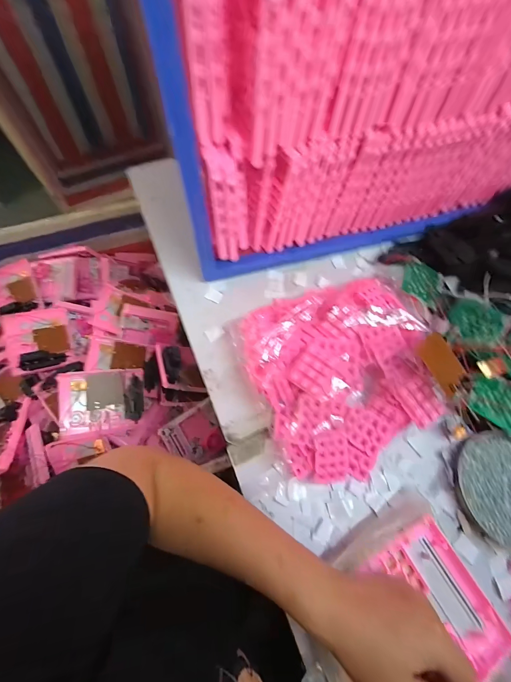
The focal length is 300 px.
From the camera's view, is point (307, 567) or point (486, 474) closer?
point (307, 567)

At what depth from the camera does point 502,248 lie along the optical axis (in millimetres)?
507

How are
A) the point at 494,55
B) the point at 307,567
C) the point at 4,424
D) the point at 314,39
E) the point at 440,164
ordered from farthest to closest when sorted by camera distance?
1. the point at 4,424
2. the point at 440,164
3. the point at 494,55
4. the point at 314,39
5. the point at 307,567

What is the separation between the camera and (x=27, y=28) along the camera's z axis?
4.021 feet

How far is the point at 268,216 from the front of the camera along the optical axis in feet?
1.54

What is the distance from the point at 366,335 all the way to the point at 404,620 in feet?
0.98

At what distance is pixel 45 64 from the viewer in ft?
4.37

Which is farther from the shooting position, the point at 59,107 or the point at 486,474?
the point at 59,107

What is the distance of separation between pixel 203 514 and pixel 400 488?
10.74 inches

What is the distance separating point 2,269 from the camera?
89.9 cm

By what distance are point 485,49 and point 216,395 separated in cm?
53.1

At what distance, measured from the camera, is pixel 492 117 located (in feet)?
1.38

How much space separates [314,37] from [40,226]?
102.1 centimetres

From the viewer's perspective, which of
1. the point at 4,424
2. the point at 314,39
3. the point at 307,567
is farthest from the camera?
the point at 4,424

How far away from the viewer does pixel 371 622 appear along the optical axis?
0.23m

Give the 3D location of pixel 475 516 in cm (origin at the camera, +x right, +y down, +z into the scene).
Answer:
(27.7, 22.1, 37.5)

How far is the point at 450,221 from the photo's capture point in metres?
0.53

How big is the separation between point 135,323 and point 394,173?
0.62 m

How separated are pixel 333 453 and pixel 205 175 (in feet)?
1.27

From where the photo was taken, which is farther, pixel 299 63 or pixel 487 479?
pixel 487 479

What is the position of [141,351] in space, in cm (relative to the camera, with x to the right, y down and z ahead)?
(-28.4, 2.5, 74.2)

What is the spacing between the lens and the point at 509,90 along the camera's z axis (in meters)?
0.40

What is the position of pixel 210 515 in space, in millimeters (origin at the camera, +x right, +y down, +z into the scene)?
(-41, 161, 275)
